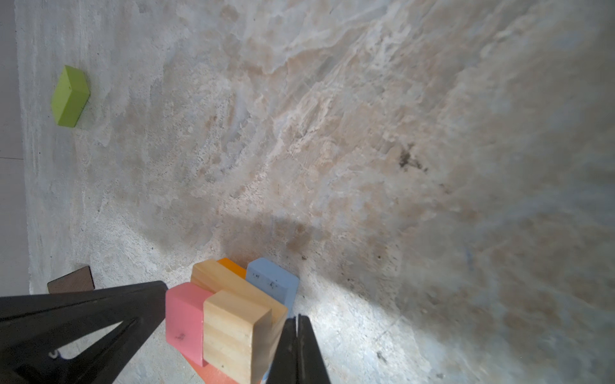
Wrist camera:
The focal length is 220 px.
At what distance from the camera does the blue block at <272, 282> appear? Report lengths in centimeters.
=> Approximately 11.8 centimeters.
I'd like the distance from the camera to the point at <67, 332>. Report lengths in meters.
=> That's 0.091 meters.
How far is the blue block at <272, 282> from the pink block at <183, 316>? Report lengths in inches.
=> Looks like 1.8 inches.
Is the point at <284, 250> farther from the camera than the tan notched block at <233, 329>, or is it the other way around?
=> The point at <284, 250> is further.
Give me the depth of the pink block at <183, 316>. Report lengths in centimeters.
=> Close to 10.9 centimeters.
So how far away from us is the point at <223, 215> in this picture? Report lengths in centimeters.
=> Looks like 15.3 centimeters.
